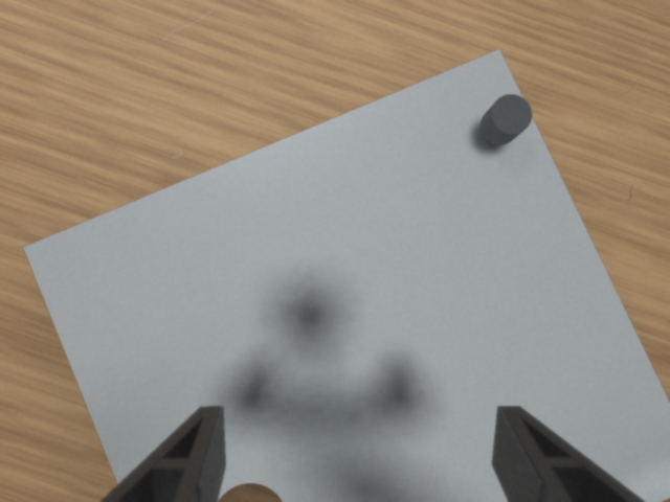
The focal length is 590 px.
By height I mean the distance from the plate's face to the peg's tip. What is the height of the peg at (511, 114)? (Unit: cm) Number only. 1.5
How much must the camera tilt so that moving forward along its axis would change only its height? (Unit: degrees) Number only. 6
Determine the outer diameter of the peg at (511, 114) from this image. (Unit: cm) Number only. 1.5
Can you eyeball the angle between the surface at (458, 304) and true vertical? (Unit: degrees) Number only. 90
